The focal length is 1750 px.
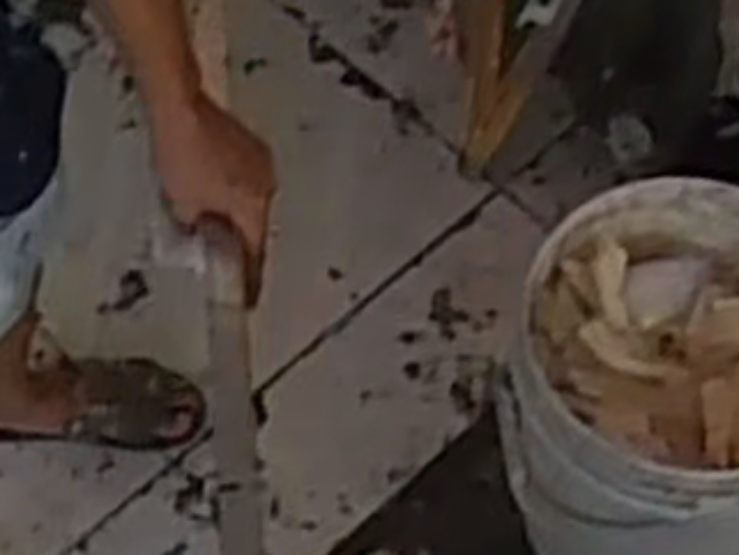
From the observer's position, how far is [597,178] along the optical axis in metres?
2.080

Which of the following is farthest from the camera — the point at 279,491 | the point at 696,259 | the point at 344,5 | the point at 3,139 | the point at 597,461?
the point at 344,5

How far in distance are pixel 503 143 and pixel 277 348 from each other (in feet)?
1.178

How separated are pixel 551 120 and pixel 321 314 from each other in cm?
36.8

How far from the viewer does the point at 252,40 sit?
2047 mm

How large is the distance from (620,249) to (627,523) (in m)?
0.245

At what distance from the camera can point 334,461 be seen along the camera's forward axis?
182.1 cm

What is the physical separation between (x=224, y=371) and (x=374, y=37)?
17.71 inches

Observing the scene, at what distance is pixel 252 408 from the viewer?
6.067ft

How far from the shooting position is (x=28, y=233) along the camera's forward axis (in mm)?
1158

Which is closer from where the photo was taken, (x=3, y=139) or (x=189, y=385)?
(x=3, y=139)

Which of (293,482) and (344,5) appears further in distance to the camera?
(344,5)

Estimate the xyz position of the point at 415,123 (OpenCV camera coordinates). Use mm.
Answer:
(53, -176, 1993)

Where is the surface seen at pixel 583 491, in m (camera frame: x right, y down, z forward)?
(0.182, 0.182, 1.493)

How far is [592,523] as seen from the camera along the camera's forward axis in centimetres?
154.7

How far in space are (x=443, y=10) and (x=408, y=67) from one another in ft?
0.410

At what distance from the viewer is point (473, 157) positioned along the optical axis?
199.3 centimetres

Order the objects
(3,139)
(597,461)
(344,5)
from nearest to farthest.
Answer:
(3,139) → (597,461) → (344,5)

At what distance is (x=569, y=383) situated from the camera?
152.1 centimetres

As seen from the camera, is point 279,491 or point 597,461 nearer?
point 597,461

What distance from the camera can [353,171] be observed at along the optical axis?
195.9cm

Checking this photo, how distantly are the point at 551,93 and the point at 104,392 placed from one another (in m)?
0.626

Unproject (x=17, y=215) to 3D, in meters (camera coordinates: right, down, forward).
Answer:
(-0.220, -0.039, 1.097)
